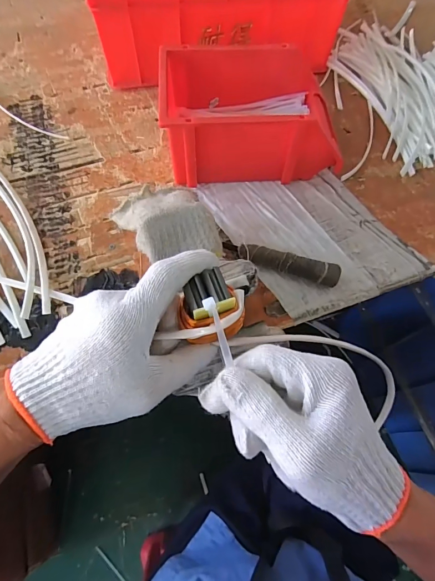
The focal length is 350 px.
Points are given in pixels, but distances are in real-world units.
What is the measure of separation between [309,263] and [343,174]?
0.190 metres

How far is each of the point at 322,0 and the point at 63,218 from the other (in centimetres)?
52.2

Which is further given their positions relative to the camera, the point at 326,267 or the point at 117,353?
the point at 326,267

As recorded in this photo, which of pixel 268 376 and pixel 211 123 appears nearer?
pixel 268 376

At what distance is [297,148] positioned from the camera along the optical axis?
1.512 ft

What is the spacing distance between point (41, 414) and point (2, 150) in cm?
48.7

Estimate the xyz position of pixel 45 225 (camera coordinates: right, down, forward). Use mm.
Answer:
(-238, -89, 484)

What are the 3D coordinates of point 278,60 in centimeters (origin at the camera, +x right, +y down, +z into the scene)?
(8.8, -33.5, 50.9)

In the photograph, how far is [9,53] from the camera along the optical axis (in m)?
0.649

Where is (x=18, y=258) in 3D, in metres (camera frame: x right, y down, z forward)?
(-0.261, -0.042, 0.457)

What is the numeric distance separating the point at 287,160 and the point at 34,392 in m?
0.415

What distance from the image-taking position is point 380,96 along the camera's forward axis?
1.982 ft

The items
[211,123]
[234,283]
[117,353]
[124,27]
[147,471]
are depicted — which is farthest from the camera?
[147,471]

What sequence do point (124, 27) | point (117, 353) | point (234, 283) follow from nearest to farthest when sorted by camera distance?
1. point (117, 353)
2. point (234, 283)
3. point (124, 27)

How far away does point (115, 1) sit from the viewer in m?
0.492

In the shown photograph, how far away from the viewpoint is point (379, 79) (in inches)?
24.24

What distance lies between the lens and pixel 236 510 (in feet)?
1.615

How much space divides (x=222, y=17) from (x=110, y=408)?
0.590m

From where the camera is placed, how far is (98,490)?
1.012m

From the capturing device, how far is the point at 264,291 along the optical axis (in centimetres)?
45.3

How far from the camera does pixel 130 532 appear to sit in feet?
3.217

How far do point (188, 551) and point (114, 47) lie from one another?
745 mm

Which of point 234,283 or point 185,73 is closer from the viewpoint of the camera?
point 234,283
